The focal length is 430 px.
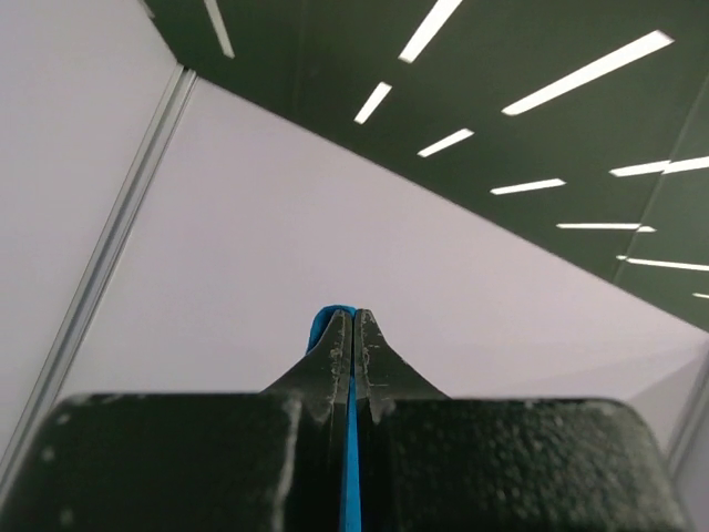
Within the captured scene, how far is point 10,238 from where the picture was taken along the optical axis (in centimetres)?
44.8

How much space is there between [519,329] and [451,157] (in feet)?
1.15

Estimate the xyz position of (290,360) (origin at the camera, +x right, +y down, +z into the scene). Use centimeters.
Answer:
(-11.8, 16.0, 75.9)

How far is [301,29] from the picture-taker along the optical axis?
0.62m

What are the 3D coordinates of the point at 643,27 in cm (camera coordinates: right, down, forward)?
(38.3, -32.6, 57.7)

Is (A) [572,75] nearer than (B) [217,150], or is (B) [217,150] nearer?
(A) [572,75]

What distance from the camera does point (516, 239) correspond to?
2.654ft

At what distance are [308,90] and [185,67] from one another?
0.19 m

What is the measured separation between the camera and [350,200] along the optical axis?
744 millimetres

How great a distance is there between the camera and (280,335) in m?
0.75

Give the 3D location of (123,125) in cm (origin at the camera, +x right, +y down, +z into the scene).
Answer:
(-32.0, -19.6, 58.4)

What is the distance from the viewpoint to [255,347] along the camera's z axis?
2.447 feet

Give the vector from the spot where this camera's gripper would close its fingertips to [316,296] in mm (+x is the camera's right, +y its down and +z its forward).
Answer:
(-71, 29, 603)

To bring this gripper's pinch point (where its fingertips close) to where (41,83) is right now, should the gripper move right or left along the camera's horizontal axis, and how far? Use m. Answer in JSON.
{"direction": "left", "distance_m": 0.290}

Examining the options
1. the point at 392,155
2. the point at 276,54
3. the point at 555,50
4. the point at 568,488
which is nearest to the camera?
the point at 568,488

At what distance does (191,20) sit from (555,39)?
1.728 ft

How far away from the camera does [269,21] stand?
2.043 feet

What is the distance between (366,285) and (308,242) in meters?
0.13

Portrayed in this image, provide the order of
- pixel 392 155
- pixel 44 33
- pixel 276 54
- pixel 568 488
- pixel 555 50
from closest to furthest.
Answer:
1. pixel 568 488
2. pixel 44 33
3. pixel 555 50
4. pixel 276 54
5. pixel 392 155

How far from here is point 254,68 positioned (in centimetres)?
69.3

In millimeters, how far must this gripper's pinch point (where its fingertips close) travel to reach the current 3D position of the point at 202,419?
116

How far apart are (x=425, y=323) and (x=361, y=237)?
0.647 ft

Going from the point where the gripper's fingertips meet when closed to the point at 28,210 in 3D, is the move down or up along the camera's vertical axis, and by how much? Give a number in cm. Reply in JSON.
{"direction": "up", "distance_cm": 8.1}

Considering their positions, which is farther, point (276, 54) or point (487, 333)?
point (487, 333)

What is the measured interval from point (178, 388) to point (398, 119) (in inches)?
23.12

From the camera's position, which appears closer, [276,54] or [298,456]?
[298,456]

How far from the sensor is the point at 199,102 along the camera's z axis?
685mm
